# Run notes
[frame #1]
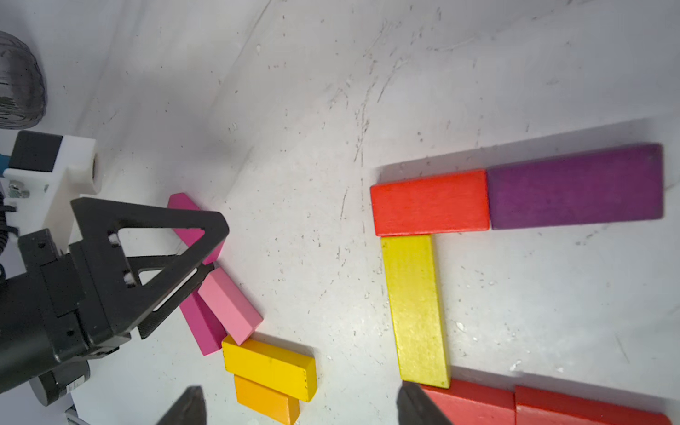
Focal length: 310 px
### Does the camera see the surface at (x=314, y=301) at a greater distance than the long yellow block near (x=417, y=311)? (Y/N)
Y.

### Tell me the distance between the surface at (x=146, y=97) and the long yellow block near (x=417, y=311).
28.2 cm.

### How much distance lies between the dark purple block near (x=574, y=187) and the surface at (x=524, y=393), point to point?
11.0 cm.

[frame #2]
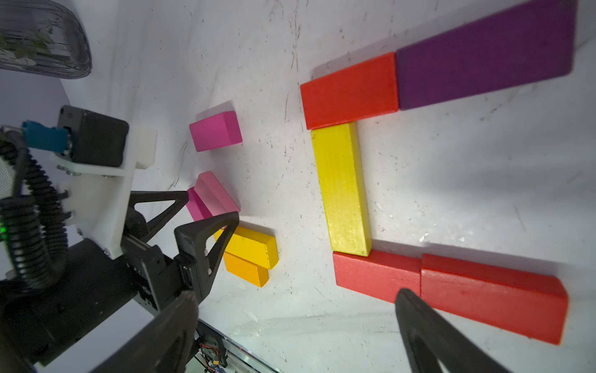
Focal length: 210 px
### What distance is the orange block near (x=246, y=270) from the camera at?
24.6 cm.

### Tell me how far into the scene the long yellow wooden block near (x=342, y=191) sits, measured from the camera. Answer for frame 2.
14.7 cm.

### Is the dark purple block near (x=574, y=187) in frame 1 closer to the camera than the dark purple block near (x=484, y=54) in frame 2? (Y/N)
N.

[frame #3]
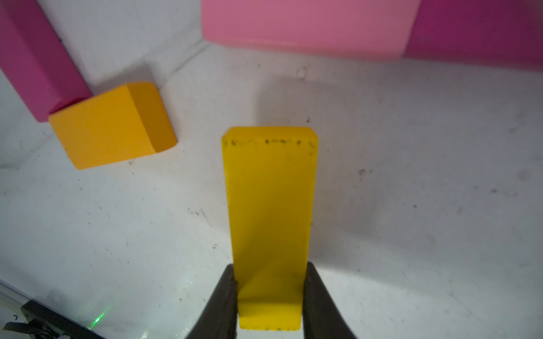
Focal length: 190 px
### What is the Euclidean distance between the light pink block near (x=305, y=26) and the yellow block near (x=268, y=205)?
5.2 cm.

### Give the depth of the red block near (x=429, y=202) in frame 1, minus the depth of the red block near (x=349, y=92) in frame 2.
5.1 cm.

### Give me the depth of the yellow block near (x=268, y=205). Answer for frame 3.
6.6 cm.

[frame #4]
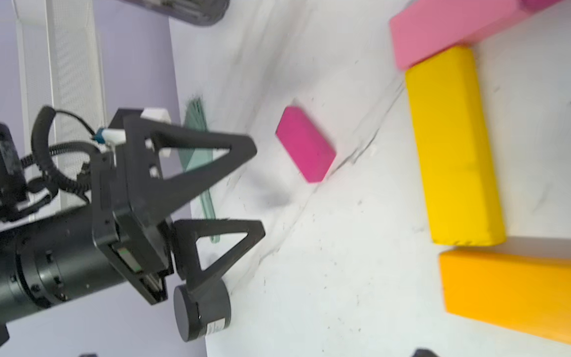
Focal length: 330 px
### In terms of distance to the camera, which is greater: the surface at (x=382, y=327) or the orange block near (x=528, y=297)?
The surface at (x=382, y=327).

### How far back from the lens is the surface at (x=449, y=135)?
17.5 cm.

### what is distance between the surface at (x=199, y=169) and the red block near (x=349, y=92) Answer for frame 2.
21.0 cm.

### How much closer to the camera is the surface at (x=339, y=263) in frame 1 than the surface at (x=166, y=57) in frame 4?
38.2 cm.

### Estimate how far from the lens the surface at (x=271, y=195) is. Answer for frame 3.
6.4 cm.

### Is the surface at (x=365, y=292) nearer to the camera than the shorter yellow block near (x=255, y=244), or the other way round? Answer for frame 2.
The surface at (x=365, y=292).

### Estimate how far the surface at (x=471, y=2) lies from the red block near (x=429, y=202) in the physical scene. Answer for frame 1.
9.2 cm.

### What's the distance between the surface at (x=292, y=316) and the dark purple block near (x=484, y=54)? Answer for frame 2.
26.8 cm.

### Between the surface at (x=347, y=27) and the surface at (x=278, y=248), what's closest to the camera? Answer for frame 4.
The surface at (x=347, y=27).

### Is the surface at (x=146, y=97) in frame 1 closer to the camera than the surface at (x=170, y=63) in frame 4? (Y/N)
Y.

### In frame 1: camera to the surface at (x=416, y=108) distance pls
18.3 cm.

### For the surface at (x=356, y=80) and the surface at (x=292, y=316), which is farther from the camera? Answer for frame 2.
The surface at (x=292, y=316).

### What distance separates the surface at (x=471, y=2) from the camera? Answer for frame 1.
16.5 cm.

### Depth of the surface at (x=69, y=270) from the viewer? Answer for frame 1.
14.2 cm.

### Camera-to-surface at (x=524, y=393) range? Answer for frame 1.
18.5 cm.

